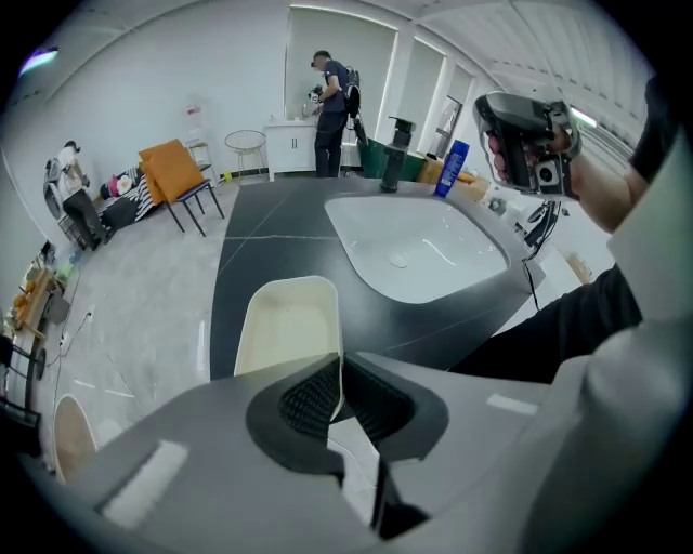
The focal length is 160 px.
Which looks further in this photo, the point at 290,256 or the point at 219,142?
the point at 219,142

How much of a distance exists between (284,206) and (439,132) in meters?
4.555

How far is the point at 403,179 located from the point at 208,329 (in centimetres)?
321.0

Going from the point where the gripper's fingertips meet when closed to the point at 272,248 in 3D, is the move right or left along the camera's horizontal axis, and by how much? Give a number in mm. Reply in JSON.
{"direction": "left", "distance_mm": 114}

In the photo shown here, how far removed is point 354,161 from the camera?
98.10 inches

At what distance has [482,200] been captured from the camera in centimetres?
229.5

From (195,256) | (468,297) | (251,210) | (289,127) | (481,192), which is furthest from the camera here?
(481,192)

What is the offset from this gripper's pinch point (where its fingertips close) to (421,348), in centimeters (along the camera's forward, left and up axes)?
(5.6, -8.2, -3.3)

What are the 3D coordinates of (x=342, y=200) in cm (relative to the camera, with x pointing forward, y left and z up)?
(35.6, 0.0, 16.6)

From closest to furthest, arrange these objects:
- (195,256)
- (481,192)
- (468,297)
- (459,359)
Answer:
1. (459,359)
2. (468,297)
3. (195,256)
4. (481,192)

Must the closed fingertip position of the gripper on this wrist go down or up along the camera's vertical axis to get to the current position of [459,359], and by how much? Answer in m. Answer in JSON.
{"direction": "down", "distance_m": 0.051}

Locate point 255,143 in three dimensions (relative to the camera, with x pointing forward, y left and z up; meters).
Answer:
(1.829, 1.275, 1.891)

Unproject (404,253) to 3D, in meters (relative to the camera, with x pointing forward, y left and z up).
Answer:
(0.275, -0.108, 0.034)

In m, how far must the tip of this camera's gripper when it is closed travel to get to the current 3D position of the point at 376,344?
0.065

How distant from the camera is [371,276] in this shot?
22.7 cm

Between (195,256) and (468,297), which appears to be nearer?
(468,297)

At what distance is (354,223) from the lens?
308 millimetres

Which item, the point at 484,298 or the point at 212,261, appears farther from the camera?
the point at 212,261

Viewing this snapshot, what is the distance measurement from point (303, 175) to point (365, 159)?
98.7 cm

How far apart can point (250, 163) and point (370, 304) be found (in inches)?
111.88

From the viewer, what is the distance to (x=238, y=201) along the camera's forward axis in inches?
12.10

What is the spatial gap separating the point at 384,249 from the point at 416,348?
0.548 feet

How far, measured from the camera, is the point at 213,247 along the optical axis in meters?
1.183

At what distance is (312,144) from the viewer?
5.828 feet

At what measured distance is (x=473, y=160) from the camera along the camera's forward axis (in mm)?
2557

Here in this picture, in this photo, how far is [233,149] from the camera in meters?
1.756

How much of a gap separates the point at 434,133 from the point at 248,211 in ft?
12.854
